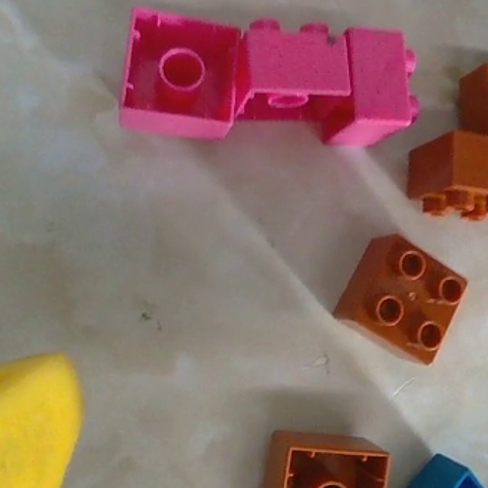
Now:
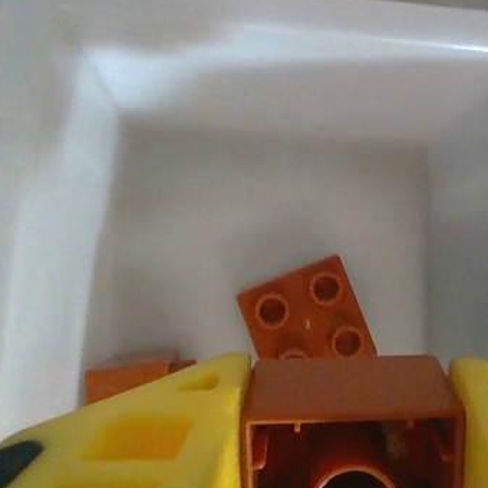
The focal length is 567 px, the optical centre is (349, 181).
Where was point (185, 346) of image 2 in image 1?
out of view
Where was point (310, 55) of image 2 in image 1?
out of view
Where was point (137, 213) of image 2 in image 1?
out of view
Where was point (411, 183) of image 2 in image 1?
out of view
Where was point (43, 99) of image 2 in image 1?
out of view
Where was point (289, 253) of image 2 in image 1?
out of view
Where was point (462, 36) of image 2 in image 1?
out of view
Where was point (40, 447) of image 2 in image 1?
on the gripper
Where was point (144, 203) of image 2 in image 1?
out of view
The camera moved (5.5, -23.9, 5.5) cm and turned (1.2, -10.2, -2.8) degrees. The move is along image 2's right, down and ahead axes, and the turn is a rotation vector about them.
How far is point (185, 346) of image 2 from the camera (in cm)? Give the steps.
In image 1: out of view, so can't triangulate
Depth by eye ≈ 17.2 cm
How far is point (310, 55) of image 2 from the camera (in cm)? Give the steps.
In image 1: out of view, so can't triangulate
Depth by eye ≈ 12.6 cm
